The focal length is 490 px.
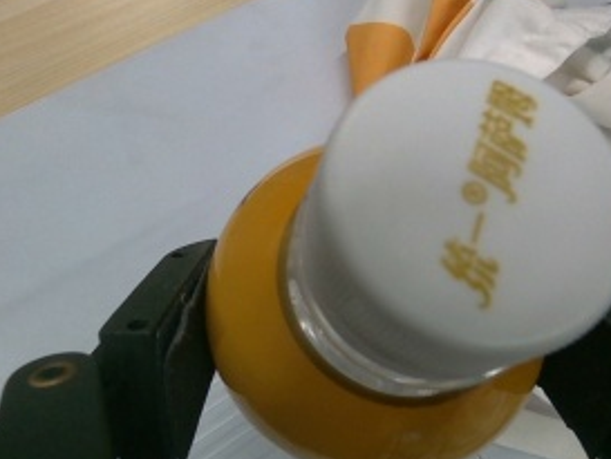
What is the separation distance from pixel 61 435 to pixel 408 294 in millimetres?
43

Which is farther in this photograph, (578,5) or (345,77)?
(578,5)

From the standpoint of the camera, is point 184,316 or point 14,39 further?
point 14,39

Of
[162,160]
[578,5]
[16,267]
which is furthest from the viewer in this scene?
[578,5]

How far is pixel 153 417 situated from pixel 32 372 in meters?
0.02

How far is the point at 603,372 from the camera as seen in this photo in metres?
0.07

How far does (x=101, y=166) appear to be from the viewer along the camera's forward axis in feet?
0.97

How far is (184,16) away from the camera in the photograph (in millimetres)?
354

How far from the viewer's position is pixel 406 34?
296 mm

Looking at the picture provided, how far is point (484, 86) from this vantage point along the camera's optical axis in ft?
0.17

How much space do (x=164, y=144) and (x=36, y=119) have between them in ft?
0.25

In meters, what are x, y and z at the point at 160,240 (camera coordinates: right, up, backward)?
(-0.085, -0.007, -0.287)

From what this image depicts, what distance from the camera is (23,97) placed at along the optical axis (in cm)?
31.9

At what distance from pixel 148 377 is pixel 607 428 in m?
0.07

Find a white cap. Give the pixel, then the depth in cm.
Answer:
[475,209], 4.6 cm

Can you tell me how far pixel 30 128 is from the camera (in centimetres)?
29.6

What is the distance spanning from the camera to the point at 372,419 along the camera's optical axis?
0.235 ft

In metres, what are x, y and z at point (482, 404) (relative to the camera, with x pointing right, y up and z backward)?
(0.028, -0.027, -0.074)
